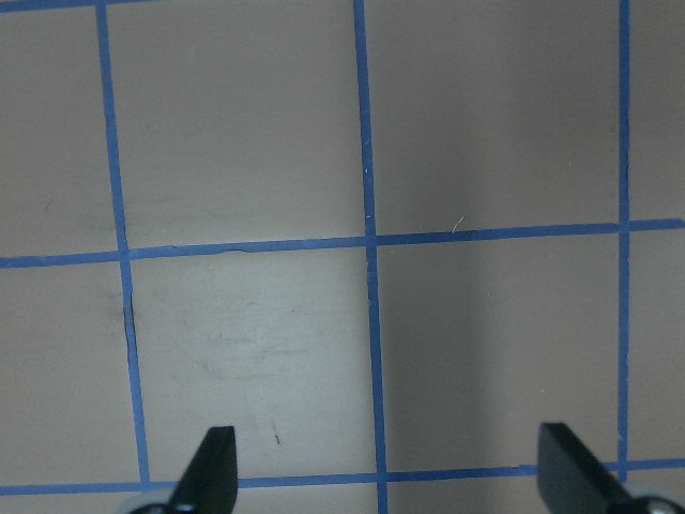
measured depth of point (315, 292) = 0.483 metres.
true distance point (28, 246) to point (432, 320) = 0.403 metres.
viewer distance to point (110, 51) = 0.466 metres.
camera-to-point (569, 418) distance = 0.489 metres.
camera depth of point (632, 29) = 0.454 metres.
